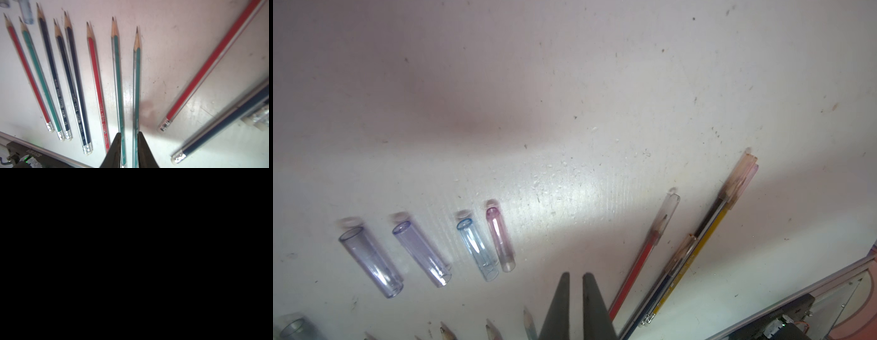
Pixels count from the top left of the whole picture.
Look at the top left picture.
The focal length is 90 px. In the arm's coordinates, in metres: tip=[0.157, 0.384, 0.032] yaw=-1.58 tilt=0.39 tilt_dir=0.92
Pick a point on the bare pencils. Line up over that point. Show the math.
Bare pencils: pixel (95, 73)
Spot straight below the gripper: (136, 124)
Offset right in the image ~ -0.050 m
Offset up in the image ~ 0.057 m
Image right, in the arm's axes = (cos(yaw), sin(yaw)) = (cos(-1.58), sin(-1.58)) = (-0.009, -1.000)
Image up, in the arm's axes = (-sin(yaw), cos(yaw)) = (1.000, -0.009)
Move = offset right * image right + offset up * image up = -0.050 * (-0.009, -1.000) + 0.057 * (1.000, -0.009) = (0.057, 0.049) m
Target = tip + move = (0.157, 0.384) + (0.057, 0.049) = (0.214, 0.433) m
Distance to move = sqrt(0.057**2 + 0.049**2) = 0.075 m
Lined up to begin with (within 0.02 m)? 0.075 >= 0.02, so no
